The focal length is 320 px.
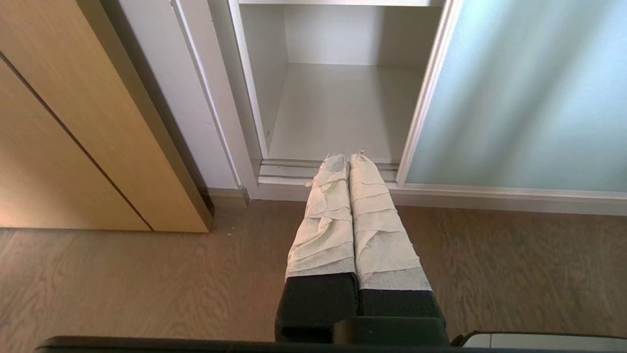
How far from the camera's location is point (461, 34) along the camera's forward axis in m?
0.522

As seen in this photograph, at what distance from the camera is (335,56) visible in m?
1.168

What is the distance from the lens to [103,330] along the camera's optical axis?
696 mm

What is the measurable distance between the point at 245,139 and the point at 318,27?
59.1cm

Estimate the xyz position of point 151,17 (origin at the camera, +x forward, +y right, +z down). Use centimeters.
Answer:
(46.3, -23.9, -23.7)

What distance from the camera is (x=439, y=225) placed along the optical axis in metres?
0.854

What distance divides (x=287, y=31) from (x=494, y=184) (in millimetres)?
817

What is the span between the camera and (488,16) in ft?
1.636

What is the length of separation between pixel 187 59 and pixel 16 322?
2.371ft

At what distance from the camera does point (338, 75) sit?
3.750ft

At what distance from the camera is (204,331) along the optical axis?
68.9 cm

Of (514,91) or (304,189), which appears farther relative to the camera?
(304,189)

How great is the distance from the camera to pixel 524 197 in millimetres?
840

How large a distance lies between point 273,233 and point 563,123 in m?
0.695

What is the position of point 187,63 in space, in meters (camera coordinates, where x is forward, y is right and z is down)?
(0.523, -0.210, -0.192)

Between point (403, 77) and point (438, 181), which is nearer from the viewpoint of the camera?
point (438, 181)

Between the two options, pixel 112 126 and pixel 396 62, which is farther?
pixel 396 62

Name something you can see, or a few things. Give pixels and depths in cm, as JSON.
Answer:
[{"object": "wooden floor", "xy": [123, 284], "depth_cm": 75.0}, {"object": "bottom shelf", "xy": [338, 108], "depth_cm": 103.6}]
